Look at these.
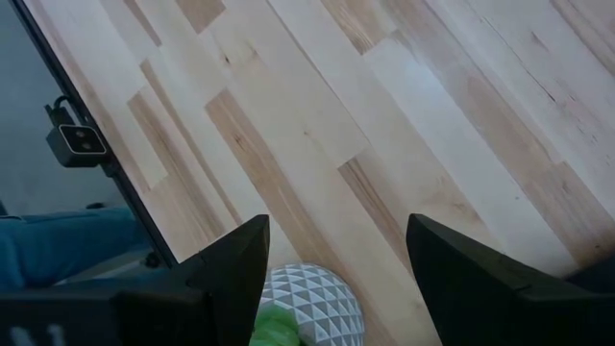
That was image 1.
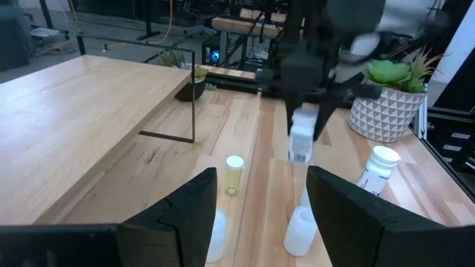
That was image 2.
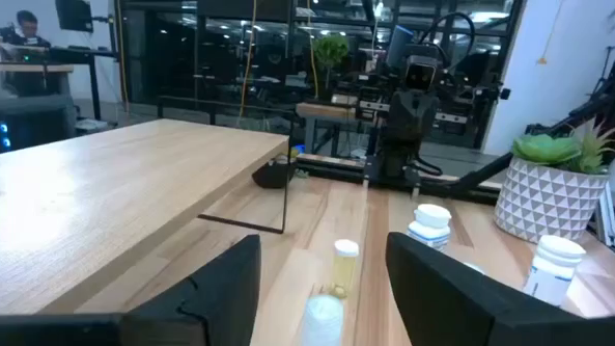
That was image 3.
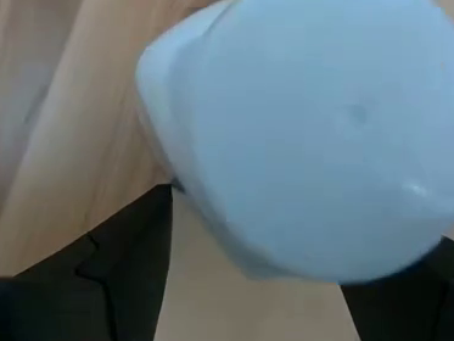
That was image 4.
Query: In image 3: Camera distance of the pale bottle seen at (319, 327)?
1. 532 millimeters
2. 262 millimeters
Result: 2
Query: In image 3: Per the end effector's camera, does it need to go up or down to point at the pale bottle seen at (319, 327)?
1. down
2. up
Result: 1
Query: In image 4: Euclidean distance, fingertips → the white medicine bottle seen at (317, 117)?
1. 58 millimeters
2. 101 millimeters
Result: 1
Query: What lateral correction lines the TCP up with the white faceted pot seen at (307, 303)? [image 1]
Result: left: 14 millimeters
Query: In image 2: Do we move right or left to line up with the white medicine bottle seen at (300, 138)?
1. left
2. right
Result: 2
